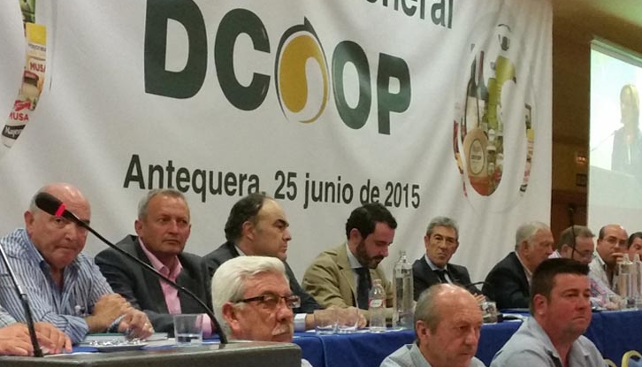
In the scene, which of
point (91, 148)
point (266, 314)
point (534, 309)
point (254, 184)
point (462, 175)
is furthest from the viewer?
point (462, 175)

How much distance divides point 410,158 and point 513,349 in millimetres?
3518

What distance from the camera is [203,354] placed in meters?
0.92

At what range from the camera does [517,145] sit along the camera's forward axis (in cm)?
795

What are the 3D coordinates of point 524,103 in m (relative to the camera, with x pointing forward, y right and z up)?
(8.05, 1.39, 0.55)

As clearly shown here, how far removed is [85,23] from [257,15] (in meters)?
1.15

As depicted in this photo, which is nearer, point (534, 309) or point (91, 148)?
point (534, 309)

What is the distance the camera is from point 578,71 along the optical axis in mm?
10592

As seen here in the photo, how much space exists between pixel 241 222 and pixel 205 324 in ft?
4.72

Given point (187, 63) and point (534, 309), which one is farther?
point (187, 63)

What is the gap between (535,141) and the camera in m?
8.23

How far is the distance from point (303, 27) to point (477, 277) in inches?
91.2

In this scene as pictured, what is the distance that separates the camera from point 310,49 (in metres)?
6.12

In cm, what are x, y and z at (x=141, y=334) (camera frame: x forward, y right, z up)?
(340, -52, -44)

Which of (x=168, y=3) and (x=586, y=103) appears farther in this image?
(x=586, y=103)

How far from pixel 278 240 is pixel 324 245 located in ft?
4.73

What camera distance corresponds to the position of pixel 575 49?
10.4 meters

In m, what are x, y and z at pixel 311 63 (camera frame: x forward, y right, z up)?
(6.13, -0.05, 0.62)

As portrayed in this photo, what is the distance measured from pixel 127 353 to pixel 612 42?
936 centimetres

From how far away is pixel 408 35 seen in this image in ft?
22.5

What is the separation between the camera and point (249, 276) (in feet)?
8.87

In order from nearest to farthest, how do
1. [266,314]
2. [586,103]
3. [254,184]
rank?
[266,314] → [254,184] → [586,103]

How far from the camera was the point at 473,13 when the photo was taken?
744 centimetres
